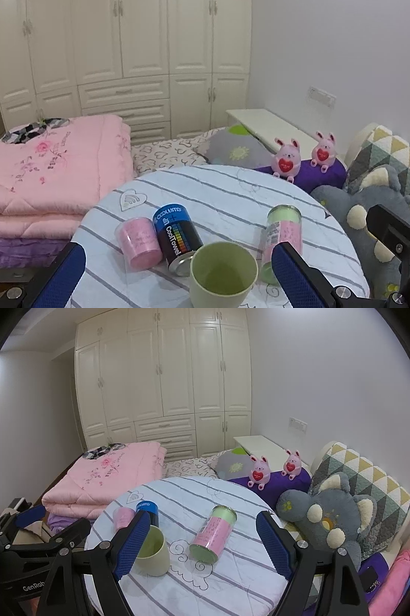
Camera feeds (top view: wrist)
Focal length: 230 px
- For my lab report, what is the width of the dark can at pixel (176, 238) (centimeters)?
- 6.5 centimeters, roughly.
